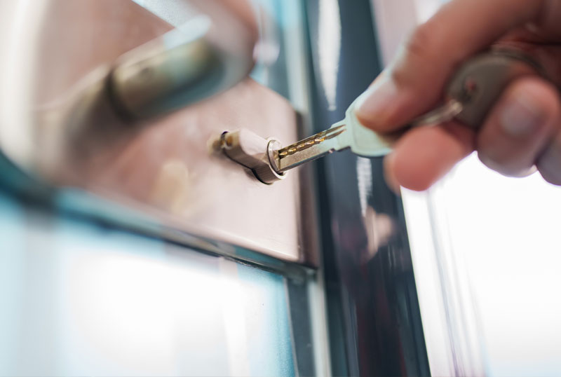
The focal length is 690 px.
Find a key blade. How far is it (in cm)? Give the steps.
Pixel: (311, 148)
Endpoints: (277, 165), (346, 129)
Size in the image = sqrt((346 - 277)^2 + (165 - 129)^2) = 78 px
Actual size ≈ 2.7 cm
Depth = focal length * actual size / size in the image = 690 * 2.7 / 78 = 23.9 cm
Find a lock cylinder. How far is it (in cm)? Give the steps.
Pixel: (253, 153)
Endpoints: (224, 132), (285, 176)
Size in the image = sqrt((285 - 224)^2 + (176 - 132)^2) = 75 px
Actual size ≈ 2.7 cm
Depth = focal length * actual size / size in the image = 690 * 2.7 / 75 = 24.8 cm
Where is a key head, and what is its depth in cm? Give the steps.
Pixel: (487, 83)
Endpoints: (455, 116), (522, 55)
Size in the image = sqrt((522 - 455)^2 + (116 - 55)^2) = 91 px
Actual size ≈ 2.7 cm
Depth = focal length * actual size / size in the image = 690 * 2.7 / 91 = 20.5 cm
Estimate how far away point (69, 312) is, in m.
0.212
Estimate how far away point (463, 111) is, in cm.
21.2
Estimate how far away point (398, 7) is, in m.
0.325
